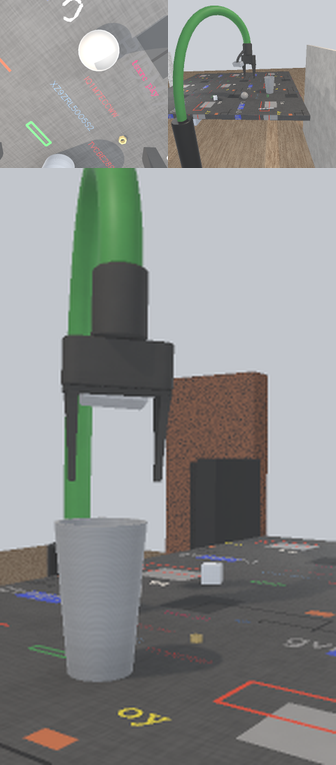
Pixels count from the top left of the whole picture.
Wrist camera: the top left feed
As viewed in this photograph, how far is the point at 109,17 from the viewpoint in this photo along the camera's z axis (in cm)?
19.0

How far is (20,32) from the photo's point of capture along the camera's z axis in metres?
0.203

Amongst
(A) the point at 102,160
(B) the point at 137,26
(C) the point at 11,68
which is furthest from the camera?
(A) the point at 102,160

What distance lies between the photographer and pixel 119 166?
0.256 metres

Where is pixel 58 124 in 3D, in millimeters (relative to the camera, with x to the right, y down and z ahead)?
(-36, 56, 240)

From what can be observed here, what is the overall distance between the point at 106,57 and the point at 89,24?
2.12 inches

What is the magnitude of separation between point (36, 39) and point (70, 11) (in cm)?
5.0

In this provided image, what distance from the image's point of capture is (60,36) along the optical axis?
0.658 feet

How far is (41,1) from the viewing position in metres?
0.190

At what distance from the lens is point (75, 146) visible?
0.249m

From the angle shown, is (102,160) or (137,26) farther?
(102,160)

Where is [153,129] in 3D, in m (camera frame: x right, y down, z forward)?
(0.094, 0.062, 0.231)

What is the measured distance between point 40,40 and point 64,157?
6.49 inches

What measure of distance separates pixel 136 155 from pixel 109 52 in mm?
165

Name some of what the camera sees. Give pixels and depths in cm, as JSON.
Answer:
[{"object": "ball", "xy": [98, 50], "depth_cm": 16.1}, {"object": "nut", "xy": [122, 141], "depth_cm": 23.9}]

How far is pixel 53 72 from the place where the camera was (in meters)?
0.216

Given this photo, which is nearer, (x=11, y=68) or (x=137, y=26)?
(x=137, y=26)

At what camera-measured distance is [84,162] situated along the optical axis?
258 millimetres
